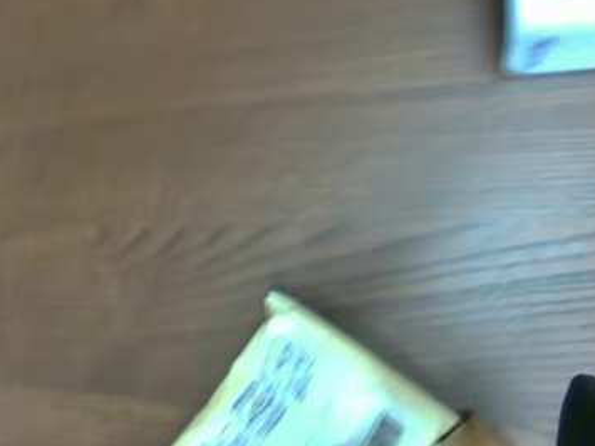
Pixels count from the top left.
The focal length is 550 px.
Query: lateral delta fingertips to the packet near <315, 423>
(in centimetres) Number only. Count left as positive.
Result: -3.0
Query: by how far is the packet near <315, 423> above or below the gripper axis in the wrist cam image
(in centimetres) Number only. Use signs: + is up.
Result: -18.2
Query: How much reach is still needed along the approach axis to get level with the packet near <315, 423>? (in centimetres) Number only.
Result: 16.4
